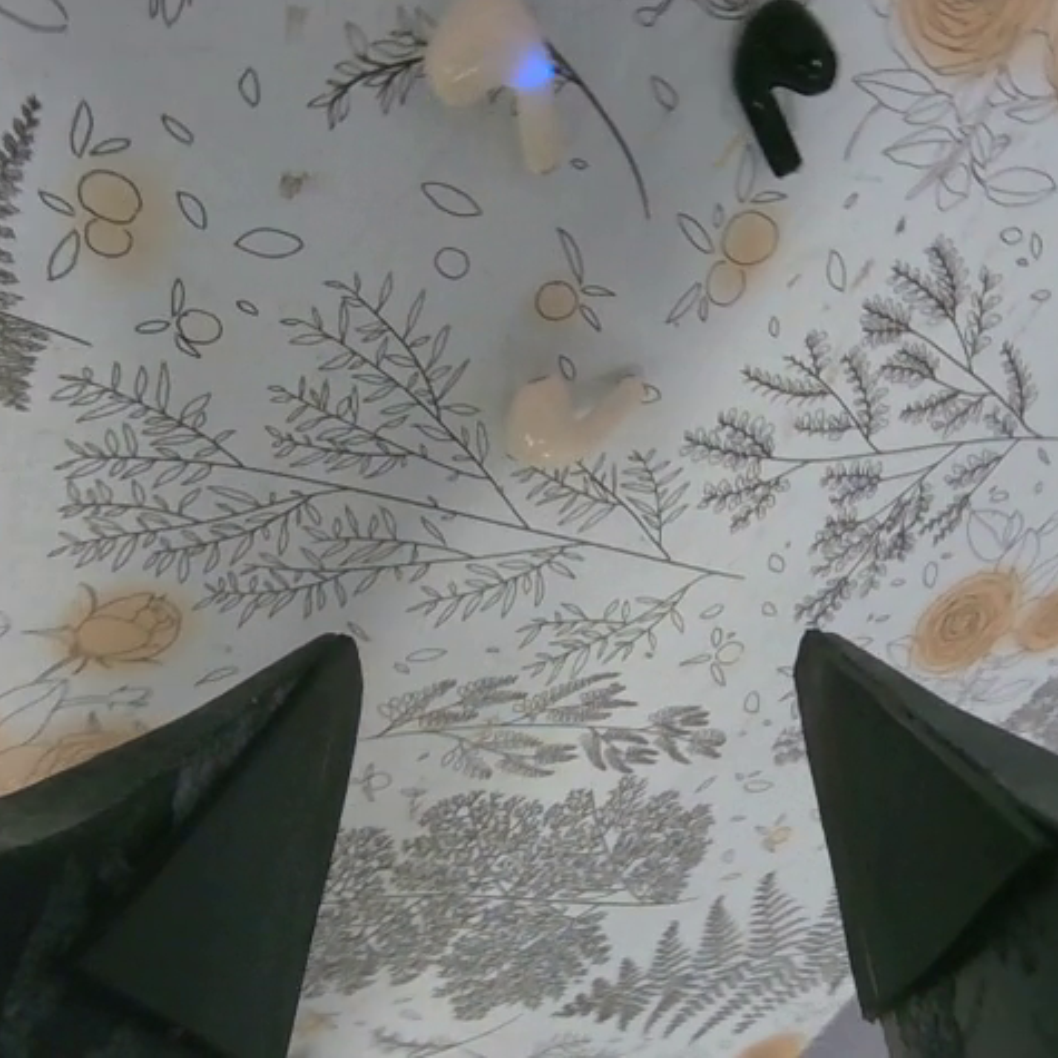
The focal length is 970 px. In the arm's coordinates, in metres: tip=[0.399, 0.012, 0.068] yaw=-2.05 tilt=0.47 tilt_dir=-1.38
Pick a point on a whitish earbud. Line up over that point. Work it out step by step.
Whitish earbud: pixel (555, 433)
Where the gripper would land: (464, 466)
Error right in the image ≈ 0.020 m
Error up in the image ≈ 0.005 m
Image right, in the arm's axes = (cos(yaw), sin(yaw)) = (cos(-2.05), sin(-2.05)) = (-0.461, -0.887)
Image up, in the arm's axes = (-sin(yaw), cos(yaw)) = (0.887, -0.461)
Move = error right · image right + error up · image up = 0.020 · (-0.461, -0.887) + 0.005 · (0.887, -0.461) = (-0.005, -0.020) m
New position = tip + move = (0.399, 0.012) + (-0.005, -0.020) = (0.394, -0.008) m
Distance to move = √((-0.005)² + (-0.020)²) = 0.021 m
Lined up before moving (within 0.02 m)? 0.021 ≥ 0.02, so no
